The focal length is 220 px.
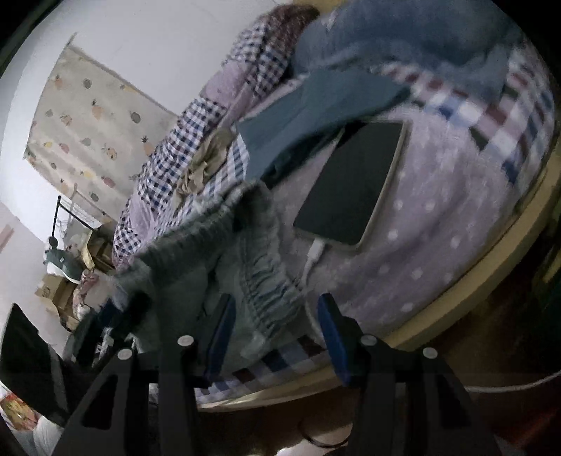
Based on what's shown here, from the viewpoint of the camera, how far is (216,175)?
23.44 inches

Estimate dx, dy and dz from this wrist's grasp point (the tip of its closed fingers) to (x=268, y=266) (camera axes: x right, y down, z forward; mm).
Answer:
(-8, -16, 55)

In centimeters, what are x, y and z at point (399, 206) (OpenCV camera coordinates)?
(10.4, -3.1, 16.1)

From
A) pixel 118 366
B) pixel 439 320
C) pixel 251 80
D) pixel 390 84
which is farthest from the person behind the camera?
pixel 251 80

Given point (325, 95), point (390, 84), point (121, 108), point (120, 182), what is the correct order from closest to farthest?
point (390, 84) < point (325, 95) < point (121, 108) < point (120, 182)

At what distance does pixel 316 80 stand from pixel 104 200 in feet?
6.217

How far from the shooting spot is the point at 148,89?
986 millimetres

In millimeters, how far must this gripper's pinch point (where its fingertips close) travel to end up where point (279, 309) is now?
35

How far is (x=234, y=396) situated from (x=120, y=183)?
5.900 feet

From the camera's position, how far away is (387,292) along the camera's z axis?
0.159 m

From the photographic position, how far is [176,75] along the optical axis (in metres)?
0.978

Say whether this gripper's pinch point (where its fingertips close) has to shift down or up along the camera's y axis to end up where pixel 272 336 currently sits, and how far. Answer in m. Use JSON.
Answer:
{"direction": "down", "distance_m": 0.039}

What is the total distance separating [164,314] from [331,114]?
0.285 meters

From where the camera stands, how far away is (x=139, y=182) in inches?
40.76

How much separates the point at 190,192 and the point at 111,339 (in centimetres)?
59.4

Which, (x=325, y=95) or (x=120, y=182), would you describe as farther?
(x=120, y=182)

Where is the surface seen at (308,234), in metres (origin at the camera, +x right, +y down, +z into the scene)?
(0.029, -0.008, 0.197)

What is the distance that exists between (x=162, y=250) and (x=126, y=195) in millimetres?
1784

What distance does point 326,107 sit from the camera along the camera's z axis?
0.793ft

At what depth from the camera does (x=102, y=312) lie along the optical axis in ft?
0.398

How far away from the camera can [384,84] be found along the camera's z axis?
20.3cm

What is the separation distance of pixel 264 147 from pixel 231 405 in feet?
1.367

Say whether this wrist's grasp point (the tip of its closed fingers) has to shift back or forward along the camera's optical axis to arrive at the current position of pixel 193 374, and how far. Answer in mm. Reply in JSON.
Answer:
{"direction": "back", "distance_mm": 71}

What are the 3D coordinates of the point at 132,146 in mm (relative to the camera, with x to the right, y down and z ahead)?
(-1071, -717, 1217)

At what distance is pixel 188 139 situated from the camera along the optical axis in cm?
87.4

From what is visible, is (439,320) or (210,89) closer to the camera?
(439,320)

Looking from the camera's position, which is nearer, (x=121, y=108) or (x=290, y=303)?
(x=290, y=303)
